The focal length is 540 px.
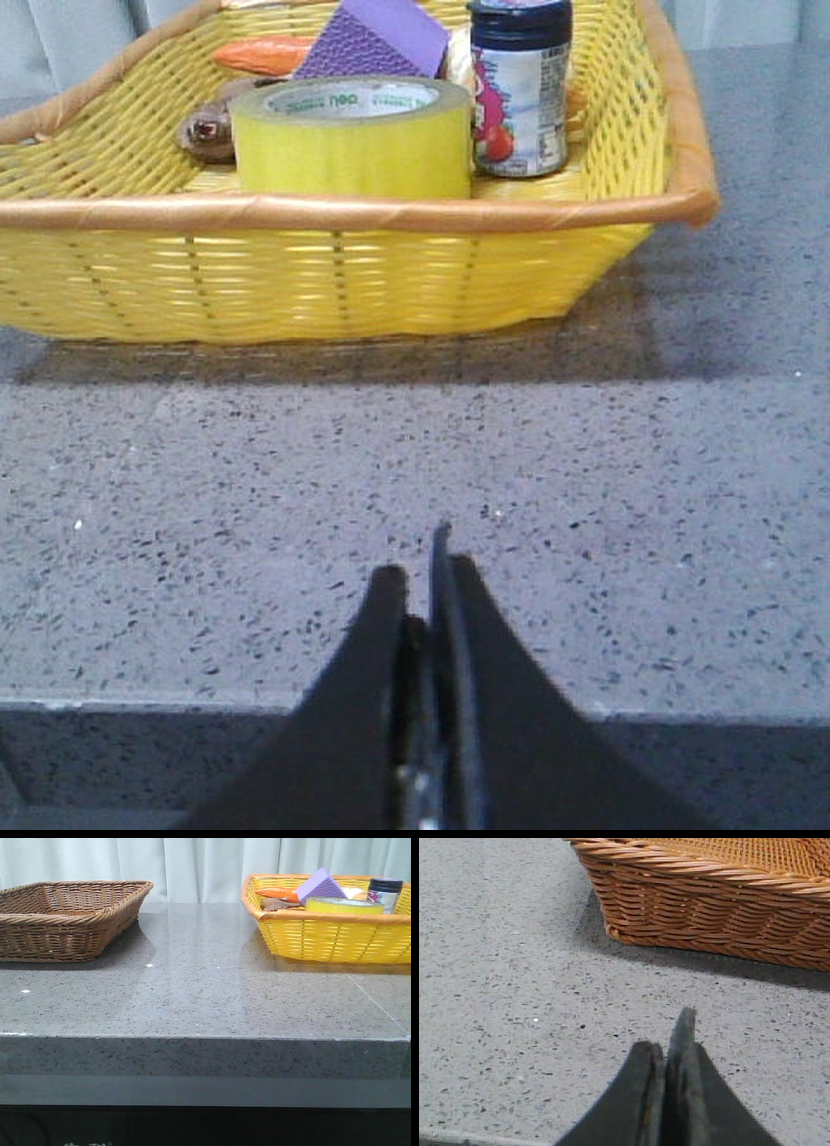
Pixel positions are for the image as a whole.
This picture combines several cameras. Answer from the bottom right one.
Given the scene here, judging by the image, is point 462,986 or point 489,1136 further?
point 462,986

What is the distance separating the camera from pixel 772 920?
0.284m

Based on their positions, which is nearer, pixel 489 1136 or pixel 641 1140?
pixel 641 1140

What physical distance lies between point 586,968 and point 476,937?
6.4 centimetres

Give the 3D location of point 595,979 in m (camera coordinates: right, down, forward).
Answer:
(-0.015, -0.007, 0.282)

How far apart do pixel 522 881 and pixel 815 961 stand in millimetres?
205

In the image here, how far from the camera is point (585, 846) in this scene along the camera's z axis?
0.864 feet

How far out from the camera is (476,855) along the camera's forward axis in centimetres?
41.1

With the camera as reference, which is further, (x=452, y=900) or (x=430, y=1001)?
(x=452, y=900)

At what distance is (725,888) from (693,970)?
55mm

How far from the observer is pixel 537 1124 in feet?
0.644

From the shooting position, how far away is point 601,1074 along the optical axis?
22.1 centimetres

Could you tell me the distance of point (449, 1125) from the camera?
0.631 ft

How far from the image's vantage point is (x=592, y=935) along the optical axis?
0.324 metres

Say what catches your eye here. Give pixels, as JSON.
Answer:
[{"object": "brown basket", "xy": [759, 863]}]

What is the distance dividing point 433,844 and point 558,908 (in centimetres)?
13.4

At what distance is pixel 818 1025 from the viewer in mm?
271

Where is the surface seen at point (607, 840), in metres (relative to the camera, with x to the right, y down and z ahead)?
(-0.008, -0.075, 0.264)
